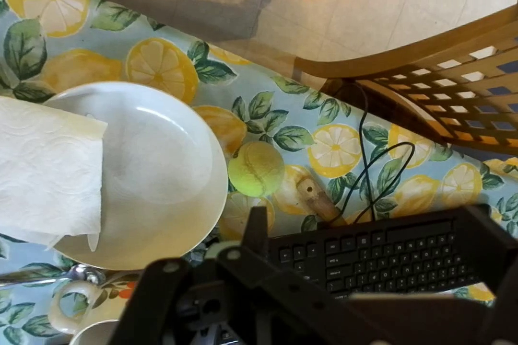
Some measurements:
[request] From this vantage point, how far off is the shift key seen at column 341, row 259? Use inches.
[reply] Roughly 19.2 inches
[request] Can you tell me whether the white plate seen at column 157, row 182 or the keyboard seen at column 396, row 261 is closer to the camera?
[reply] The white plate
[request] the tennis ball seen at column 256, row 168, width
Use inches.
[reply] Roughly 2.8 inches
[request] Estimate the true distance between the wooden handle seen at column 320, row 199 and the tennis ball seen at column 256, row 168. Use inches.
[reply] Roughly 3.9 inches
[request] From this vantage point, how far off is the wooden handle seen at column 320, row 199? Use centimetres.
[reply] Roughly 48.5 centimetres
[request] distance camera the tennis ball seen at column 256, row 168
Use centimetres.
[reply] Roughly 45.3 centimetres
